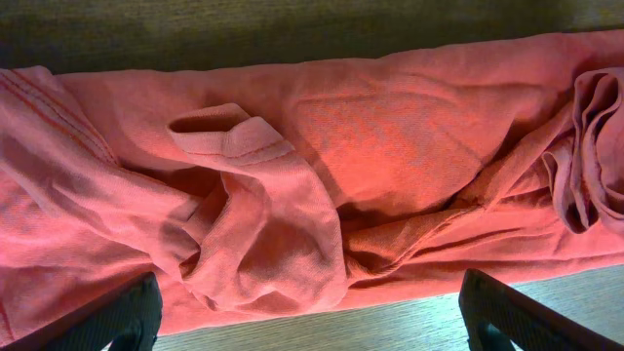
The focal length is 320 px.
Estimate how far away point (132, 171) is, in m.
0.136
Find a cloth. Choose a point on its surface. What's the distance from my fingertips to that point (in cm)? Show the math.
Where the fingertips would meet: pixel (309, 288), depth: about 9.5 cm
Cloth: pixel (308, 185), depth: about 13.7 cm
Forward = object depth - fingertip depth = 13.7 - 9.5 = 4.2 cm
Right of the fingertips: about -0.1 cm
Down from the fingertips: about -3.0 cm
Total distance = sqrt(forward^2 + right^2 + down^2) = sqrt(4.2^2 + (-0.1)^2 + (-3.0)^2) = 5.2 cm
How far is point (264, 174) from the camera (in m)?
0.131
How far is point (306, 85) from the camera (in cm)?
13.3
